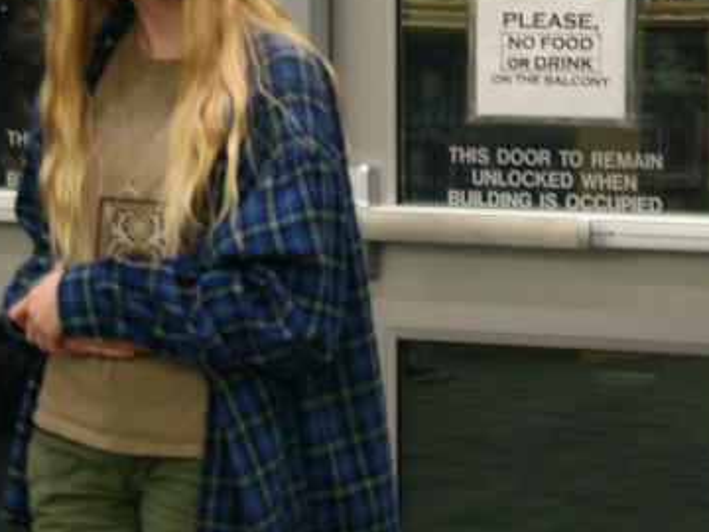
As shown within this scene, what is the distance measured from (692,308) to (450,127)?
574mm

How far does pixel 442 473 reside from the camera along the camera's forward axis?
16.7 feet

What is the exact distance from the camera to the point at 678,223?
477 centimetres

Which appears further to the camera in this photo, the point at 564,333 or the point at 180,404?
the point at 564,333

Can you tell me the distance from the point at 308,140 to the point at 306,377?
30cm

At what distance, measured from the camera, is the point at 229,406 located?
3281 mm

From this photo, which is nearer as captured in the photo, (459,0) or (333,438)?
(333,438)

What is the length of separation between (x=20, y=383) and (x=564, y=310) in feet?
3.82

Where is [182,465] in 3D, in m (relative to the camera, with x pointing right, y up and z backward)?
(-0.22, -0.25, -3.33)

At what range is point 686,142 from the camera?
15.8 feet

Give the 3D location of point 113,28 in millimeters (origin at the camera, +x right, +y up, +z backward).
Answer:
(-321, 316, -3503)

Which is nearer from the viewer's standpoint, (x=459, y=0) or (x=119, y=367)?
(x=119, y=367)

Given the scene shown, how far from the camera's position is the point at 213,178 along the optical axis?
130 inches

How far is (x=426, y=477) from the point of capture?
5.09m

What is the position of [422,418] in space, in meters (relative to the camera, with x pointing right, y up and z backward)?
(0.13, -0.29, -5.07)

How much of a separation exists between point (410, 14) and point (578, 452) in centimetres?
88

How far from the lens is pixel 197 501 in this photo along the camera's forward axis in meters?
3.31

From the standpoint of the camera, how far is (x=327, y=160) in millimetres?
3306

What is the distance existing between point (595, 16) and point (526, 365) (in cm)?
66

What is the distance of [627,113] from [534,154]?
195 millimetres

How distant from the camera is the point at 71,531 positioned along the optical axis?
3.40 metres
